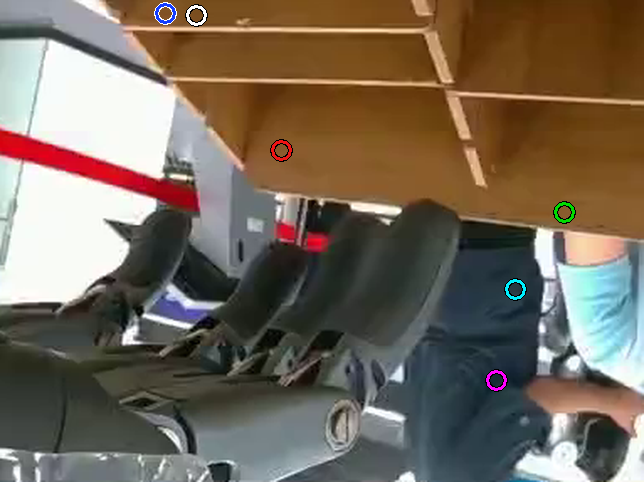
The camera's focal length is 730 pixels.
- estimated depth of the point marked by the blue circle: 21.7 cm
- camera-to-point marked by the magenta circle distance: 172.7 cm
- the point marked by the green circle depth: 23.6 cm
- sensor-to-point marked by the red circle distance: 28.3 cm
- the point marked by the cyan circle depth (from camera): 172.9 cm
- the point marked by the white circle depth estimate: 21.2 cm
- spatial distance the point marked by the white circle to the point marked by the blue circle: 1.1 cm
